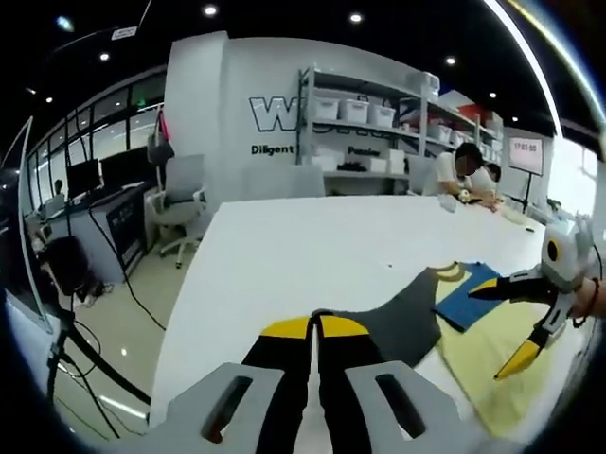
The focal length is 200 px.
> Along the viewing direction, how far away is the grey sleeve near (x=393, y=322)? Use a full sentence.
Seen from the camera, the grey sleeve near (x=393, y=322) lies at a depth of 0.290 meters.
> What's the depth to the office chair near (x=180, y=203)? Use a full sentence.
In camera coordinates, the office chair near (x=180, y=203) has a depth of 1.819 meters.
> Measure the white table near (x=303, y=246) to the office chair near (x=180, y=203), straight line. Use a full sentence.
Measured in 3D, the distance from the white table near (x=303, y=246) to the office chair near (x=180, y=203) is 1.873 meters.
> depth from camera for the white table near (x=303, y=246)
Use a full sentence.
In camera coordinates, the white table near (x=303, y=246) has a depth of 0.539 meters.
